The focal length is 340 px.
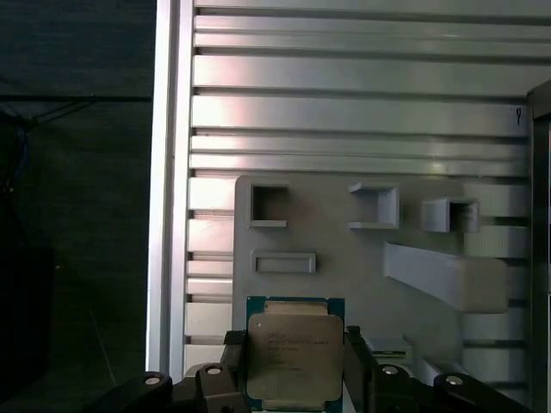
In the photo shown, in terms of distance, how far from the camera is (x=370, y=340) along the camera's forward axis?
0.313m

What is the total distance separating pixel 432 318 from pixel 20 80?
1490mm

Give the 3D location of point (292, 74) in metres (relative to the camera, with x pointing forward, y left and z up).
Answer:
(0.333, -0.018, 0.132)

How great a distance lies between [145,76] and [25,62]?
437mm

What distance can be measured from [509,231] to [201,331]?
31.3 centimetres

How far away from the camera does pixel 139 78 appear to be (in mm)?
1208

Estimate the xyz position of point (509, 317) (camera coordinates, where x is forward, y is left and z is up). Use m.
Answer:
(0.328, -0.228, -0.105)

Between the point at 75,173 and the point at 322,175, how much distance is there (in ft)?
3.761

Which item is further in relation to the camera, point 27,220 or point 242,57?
point 27,220

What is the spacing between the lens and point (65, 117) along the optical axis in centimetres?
120.4

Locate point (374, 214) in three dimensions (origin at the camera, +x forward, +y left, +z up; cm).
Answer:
(32.2, -9.5, -0.4)

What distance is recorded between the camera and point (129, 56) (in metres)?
1.211

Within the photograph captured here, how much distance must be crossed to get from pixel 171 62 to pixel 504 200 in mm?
352

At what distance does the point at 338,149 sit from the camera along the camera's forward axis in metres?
0.331

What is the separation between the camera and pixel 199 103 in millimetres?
331

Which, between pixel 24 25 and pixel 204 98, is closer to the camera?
pixel 204 98

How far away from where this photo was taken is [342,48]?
0.334 metres

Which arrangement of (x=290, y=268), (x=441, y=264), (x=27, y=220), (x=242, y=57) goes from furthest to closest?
(x=27, y=220)
(x=242, y=57)
(x=290, y=268)
(x=441, y=264)

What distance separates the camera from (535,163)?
0.314 meters

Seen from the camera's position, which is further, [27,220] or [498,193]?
[27,220]

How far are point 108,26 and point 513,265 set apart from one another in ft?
4.623

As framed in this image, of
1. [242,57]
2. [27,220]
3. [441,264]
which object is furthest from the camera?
[27,220]

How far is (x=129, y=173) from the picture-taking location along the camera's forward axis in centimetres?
119.5
